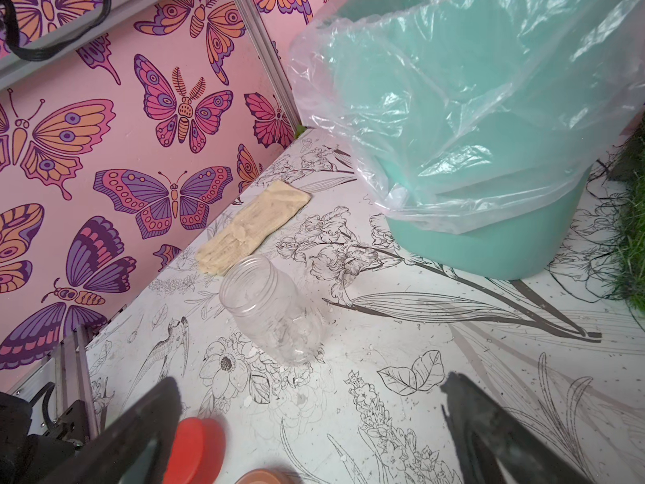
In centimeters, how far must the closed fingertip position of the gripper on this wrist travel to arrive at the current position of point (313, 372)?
24.4

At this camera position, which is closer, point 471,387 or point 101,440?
point 101,440

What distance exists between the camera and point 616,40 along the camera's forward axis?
13.2 cm

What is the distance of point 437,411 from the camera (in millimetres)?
255

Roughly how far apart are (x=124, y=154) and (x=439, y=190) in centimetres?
62.8

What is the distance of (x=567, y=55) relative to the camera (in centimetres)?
13.6

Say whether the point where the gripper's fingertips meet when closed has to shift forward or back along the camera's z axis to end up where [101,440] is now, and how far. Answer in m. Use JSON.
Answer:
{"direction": "back", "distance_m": 0.030}

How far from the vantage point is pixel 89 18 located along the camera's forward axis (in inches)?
17.78

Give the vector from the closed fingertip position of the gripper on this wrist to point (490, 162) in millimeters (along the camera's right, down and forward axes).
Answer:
(114, -98, 87)

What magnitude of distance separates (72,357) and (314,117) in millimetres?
645

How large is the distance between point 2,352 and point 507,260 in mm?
858

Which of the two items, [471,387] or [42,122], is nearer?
[471,387]

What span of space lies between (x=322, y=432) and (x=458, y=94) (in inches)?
11.70

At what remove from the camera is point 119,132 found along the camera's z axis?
540 mm

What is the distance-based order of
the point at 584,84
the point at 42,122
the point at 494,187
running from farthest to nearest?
1. the point at 42,122
2. the point at 494,187
3. the point at 584,84

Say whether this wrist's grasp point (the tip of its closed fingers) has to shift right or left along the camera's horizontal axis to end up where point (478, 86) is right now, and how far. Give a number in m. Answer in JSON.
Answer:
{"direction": "right", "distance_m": 0.091}

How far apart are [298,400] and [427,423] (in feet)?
0.440

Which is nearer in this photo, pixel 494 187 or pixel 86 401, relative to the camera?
pixel 494 187

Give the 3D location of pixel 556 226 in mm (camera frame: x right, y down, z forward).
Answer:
(204, -13, 245)

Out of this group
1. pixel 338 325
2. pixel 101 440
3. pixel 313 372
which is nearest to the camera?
pixel 101 440

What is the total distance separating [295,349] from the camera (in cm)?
30.9

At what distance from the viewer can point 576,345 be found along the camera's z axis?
0.813ft

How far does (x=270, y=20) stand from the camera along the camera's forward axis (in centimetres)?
63.6

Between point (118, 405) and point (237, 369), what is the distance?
21.2 cm

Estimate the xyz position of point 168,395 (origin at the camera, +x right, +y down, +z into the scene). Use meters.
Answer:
(-0.051, 0.047, 0.088)

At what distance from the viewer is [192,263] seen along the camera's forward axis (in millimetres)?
564

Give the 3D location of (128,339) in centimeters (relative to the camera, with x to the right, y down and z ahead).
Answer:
(-36.0, 16.7, 49.3)
